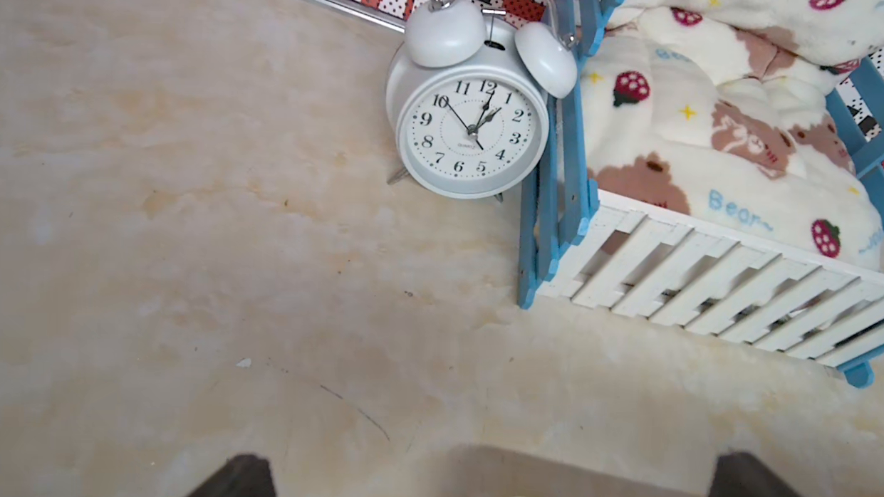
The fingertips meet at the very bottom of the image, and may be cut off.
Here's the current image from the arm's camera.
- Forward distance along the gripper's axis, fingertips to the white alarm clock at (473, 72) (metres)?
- Around 0.225 m to go.
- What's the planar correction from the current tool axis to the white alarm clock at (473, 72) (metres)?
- Move the gripper 0.007 m left and 0.029 m up.
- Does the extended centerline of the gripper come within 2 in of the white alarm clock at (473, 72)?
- Yes.
